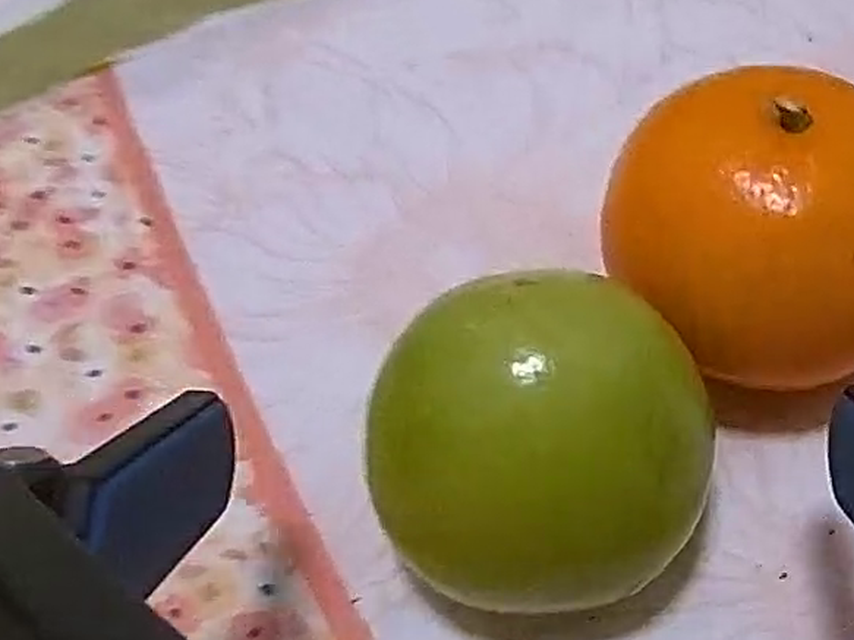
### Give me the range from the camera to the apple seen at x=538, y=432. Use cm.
14.7 centimeters

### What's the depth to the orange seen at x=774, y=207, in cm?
17.3 centimeters

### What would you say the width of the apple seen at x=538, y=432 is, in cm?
5.2 centimeters

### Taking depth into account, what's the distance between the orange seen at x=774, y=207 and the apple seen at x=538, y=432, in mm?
55 millimeters

